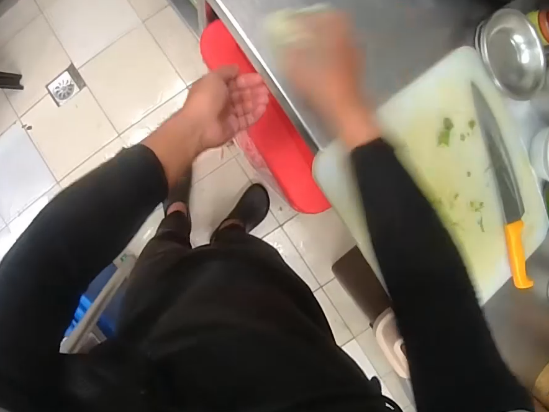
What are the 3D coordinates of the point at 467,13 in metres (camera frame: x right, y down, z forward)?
(0.365, -0.344, 0.576)

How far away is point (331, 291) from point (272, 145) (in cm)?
86.1

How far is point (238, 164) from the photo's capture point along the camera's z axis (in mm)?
1339

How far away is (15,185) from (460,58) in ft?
4.814

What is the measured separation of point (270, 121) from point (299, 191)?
16.5 centimetres

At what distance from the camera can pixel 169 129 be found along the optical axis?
1.356ft

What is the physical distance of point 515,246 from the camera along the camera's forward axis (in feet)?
1.889

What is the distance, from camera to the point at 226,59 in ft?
2.535

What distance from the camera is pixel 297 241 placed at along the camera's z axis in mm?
1429

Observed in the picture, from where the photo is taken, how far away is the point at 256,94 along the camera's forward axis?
1.699 feet

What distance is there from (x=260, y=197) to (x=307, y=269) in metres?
0.360

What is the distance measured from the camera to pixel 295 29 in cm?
47.3

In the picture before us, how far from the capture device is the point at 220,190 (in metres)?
1.341

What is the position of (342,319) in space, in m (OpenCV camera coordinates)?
(0.285, 0.467, 1.523)

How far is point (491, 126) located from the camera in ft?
1.763

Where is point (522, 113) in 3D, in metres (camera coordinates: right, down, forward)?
(0.478, -0.167, 0.605)
